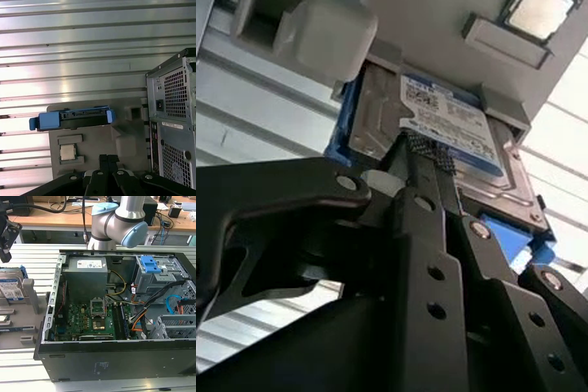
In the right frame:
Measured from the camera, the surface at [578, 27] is 33.5 cm away.
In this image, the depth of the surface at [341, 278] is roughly 11.1 cm.
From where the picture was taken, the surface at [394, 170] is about 15.2 cm away.
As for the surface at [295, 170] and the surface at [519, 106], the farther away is the surface at [519, 106].
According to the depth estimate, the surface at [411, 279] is 8.8 cm from the camera.
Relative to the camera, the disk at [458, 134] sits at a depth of 28.5 cm.
